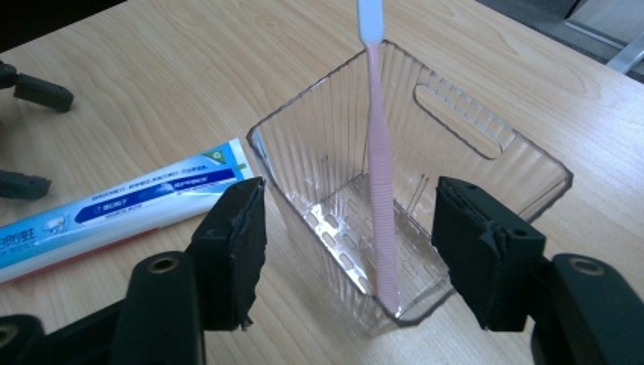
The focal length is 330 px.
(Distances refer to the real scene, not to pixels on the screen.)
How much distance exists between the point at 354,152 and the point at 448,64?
0.169m

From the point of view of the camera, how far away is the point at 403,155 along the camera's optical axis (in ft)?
0.699

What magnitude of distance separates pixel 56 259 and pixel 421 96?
10.17 inches

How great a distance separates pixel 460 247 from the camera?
0.085 m

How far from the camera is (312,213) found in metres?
0.250

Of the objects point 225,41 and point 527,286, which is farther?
point 225,41

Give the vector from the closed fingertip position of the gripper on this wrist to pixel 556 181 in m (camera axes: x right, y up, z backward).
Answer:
(0.085, 0.007, -0.018)

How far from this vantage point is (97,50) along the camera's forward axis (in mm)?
363

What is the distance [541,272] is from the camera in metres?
0.071

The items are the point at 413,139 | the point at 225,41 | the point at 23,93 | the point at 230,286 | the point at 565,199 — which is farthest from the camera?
the point at 225,41

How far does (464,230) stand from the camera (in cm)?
8.4

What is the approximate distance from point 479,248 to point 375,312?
0.067 m

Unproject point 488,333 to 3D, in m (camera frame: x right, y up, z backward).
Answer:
(0.103, -0.094, -0.203)

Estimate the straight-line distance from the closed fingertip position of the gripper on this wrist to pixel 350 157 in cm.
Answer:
12.5

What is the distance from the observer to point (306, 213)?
0.819 ft

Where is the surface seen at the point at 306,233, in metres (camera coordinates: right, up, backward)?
(-0.008, -0.026, -0.167)

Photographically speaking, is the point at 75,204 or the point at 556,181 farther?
the point at 75,204

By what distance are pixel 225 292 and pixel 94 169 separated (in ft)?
0.899

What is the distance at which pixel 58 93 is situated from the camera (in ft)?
0.982

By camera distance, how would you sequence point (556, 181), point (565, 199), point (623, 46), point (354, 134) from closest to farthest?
1. point (556, 181)
2. point (354, 134)
3. point (565, 199)
4. point (623, 46)

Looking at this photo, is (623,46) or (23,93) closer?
(23,93)

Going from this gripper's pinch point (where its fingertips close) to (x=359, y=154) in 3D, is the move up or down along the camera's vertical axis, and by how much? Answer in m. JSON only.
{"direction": "up", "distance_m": 0.027}

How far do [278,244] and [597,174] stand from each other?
0.254 metres

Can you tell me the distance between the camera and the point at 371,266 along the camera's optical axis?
0.745ft

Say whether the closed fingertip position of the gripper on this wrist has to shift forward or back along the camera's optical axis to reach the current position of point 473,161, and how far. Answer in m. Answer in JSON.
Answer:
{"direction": "forward", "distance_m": 0.053}

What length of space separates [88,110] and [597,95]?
1.568ft

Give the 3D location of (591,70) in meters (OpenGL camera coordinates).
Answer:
(0.260, 0.107, -0.316)
